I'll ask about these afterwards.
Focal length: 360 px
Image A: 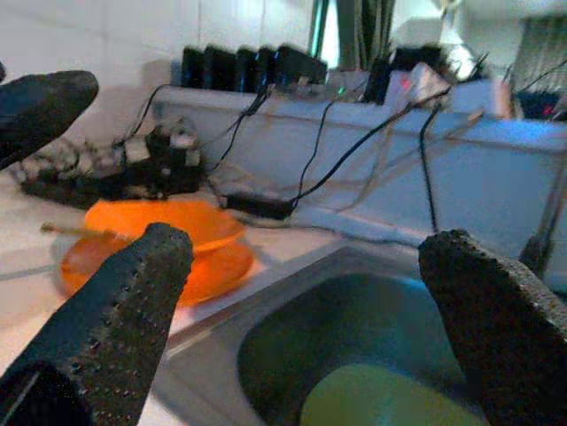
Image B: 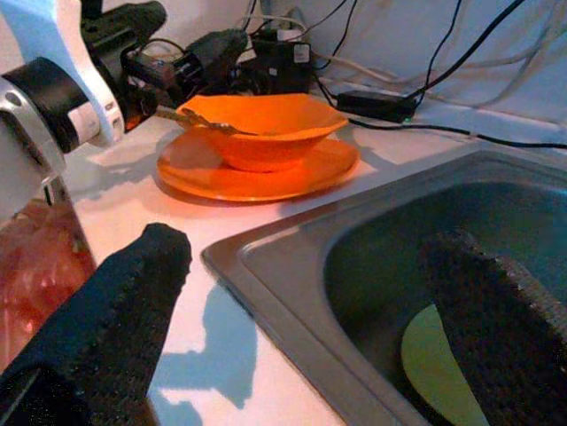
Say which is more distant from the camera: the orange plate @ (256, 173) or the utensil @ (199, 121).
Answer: the orange plate
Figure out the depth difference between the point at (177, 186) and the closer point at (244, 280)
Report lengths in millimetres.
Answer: 114mm
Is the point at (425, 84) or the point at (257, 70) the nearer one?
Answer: the point at (425, 84)
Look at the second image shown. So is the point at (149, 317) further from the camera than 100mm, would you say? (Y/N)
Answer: N
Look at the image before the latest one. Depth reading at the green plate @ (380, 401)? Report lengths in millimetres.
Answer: 484mm
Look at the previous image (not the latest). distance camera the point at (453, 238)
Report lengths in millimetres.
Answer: 89mm
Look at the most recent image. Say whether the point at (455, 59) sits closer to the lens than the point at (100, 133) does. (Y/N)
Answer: N
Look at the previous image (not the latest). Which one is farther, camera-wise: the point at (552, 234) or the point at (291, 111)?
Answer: the point at (291, 111)
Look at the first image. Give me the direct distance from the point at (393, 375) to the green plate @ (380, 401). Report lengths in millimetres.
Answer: 54mm
